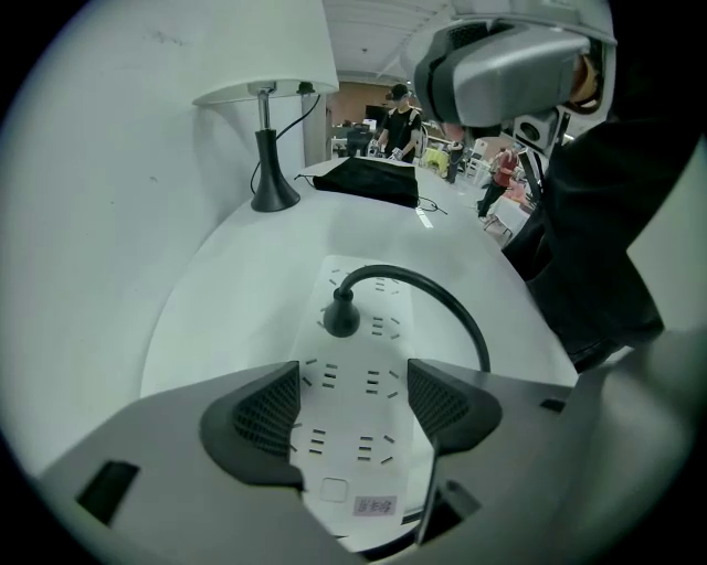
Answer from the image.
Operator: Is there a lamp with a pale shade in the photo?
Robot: Yes, a lamp with a pale shade is visible.
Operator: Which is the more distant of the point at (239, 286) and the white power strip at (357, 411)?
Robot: The point at (239, 286).
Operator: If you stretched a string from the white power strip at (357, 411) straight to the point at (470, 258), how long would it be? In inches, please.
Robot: 11.0 inches.
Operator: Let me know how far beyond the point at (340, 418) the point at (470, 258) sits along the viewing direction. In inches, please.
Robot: 6.3 inches.
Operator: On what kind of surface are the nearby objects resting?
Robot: They are resting on a smooth, white tabletop.
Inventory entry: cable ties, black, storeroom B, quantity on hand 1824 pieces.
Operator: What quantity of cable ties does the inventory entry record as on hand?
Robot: 1824 pieces.
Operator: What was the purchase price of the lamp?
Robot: The purchase price of the lamp cannot be determined from the photo.
